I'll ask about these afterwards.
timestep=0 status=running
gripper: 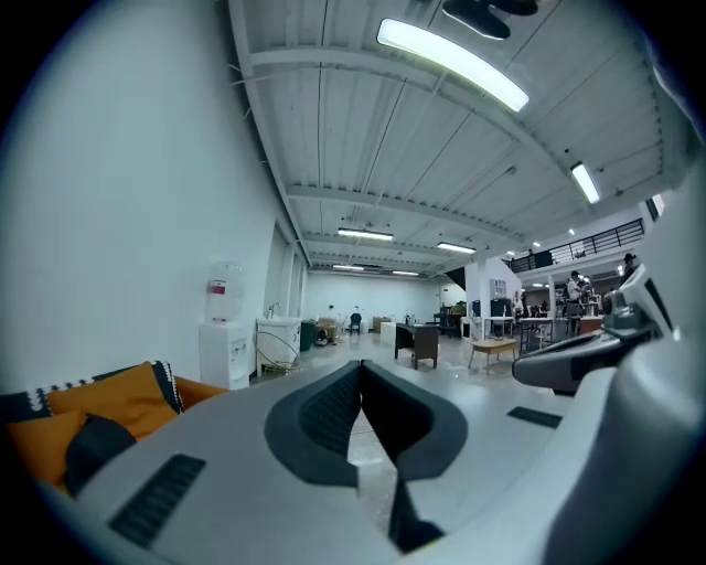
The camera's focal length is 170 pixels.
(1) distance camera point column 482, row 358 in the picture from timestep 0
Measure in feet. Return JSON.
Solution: {"result_ft": 9.3}
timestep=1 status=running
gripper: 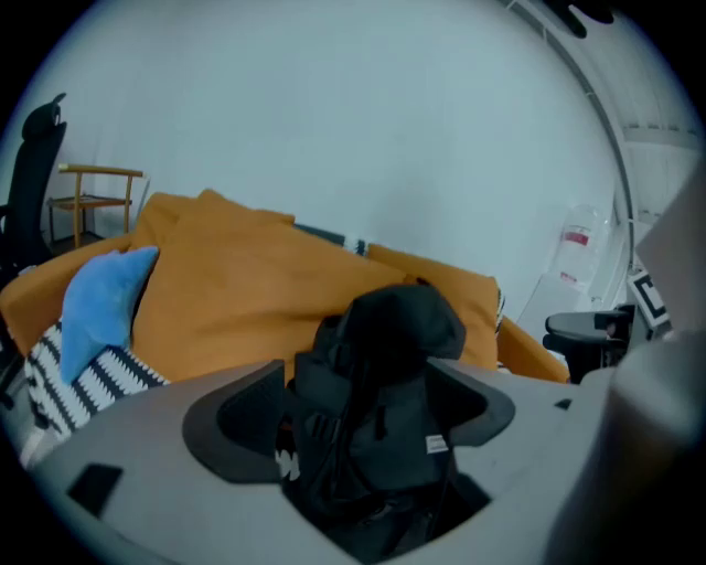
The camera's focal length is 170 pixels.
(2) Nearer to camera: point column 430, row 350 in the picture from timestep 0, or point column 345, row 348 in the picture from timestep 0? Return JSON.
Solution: {"result": "point column 430, row 350 in the picture from timestep 0"}
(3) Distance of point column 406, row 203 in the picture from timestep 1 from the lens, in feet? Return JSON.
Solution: {"result_ft": 1.7}
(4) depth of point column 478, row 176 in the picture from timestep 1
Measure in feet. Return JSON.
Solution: {"result_ft": 1.6}
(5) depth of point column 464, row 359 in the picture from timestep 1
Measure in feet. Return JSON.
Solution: {"result_ft": 1.2}
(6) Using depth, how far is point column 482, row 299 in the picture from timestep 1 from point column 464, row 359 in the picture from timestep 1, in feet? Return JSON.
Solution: {"result_ft": 0.7}
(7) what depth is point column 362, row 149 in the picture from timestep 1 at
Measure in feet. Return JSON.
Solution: {"result_ft": 1.4}
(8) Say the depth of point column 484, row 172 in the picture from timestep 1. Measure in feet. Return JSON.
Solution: {"result_ft": 1.6}
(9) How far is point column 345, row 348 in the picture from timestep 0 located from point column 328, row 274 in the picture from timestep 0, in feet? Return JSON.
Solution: {"result_ft": 7.0}
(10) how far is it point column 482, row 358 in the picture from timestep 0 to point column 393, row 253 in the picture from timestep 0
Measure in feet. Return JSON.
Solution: {"result_ft": 11.3}
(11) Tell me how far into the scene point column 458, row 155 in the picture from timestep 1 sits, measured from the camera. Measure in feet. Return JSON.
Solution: {"result_ft": 1.5}
